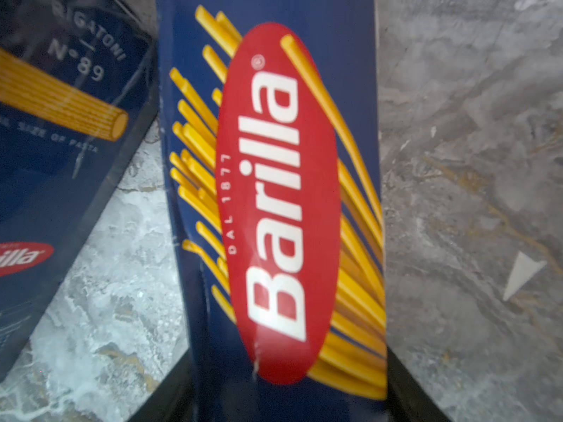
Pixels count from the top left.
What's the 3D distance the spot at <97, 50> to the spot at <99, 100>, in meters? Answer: 0.015 meters
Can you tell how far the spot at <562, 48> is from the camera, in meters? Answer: 0.087 meters
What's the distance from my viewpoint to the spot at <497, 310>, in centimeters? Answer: 9.3 centimeters
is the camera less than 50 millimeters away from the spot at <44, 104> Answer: no
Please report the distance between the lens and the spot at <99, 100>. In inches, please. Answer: 3.4 inches
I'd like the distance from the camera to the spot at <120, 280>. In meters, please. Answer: 0.118 meters
